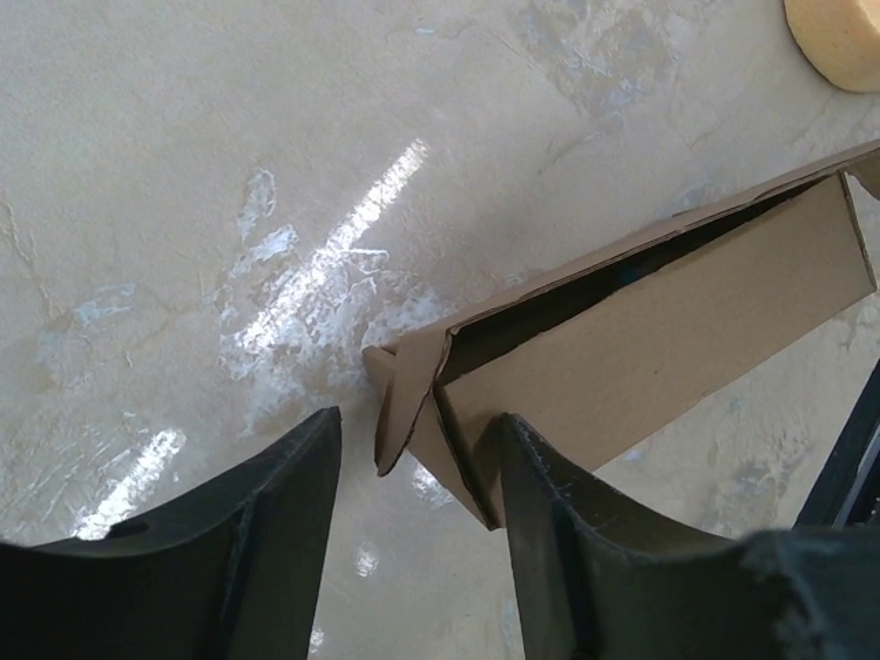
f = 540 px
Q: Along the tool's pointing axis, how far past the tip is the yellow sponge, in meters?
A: 0.247
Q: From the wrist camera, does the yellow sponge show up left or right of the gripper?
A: right
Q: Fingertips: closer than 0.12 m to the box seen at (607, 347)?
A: yep
